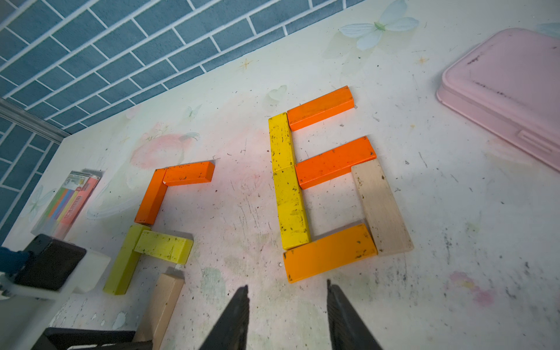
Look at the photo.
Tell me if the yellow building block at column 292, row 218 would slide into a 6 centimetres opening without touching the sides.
Yes.
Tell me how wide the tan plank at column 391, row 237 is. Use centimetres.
About 3.0 centimetres.
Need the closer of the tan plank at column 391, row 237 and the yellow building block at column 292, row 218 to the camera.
It looks like the tan plank is nearer.
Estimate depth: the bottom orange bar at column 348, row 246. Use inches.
The depth is 7.3 inches.
